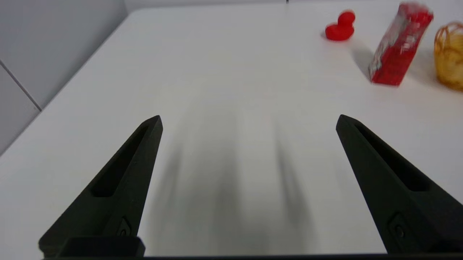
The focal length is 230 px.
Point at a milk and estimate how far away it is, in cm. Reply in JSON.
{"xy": [398, 45], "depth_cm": 26.7}
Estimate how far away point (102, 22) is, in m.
0.472
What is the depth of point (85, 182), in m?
0.218
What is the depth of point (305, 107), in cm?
28.1
